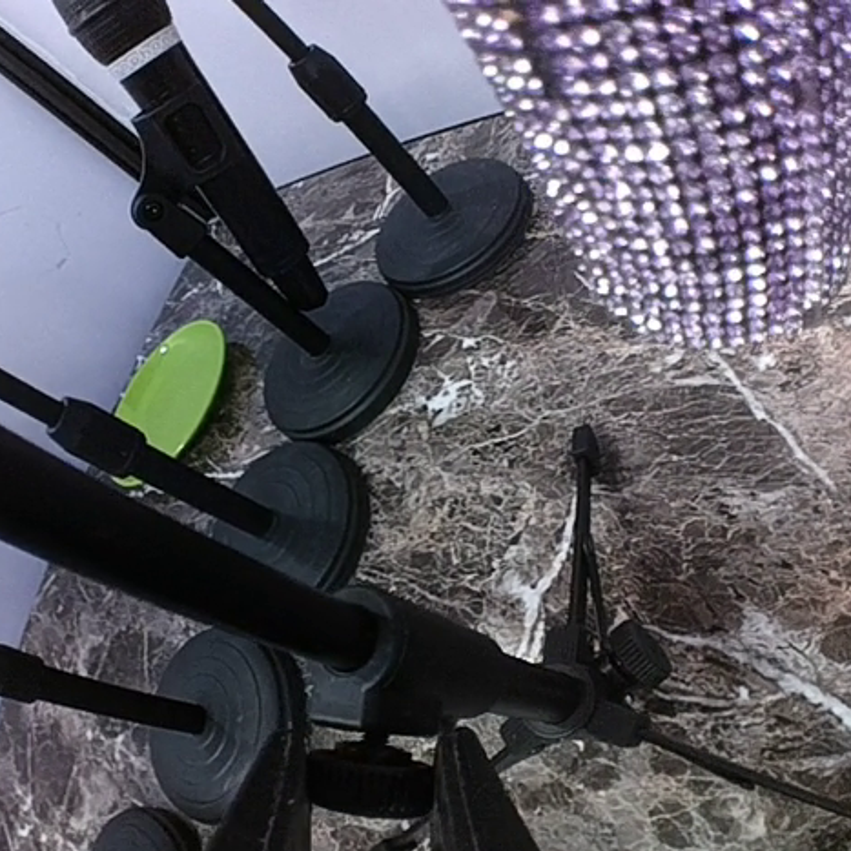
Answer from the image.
With respect to the fingers, the stand at (x=460, y=219) is located on the right.
In the wrist camera view, aligning the jaws with the microphone at (x=132, y=37) takes a move of 10.2 centimeters to the left and 14.9 centimeters up.
The fingertips would draw even with the stand at (x=460, y=219) after a forward move of 31.2 centimeters.
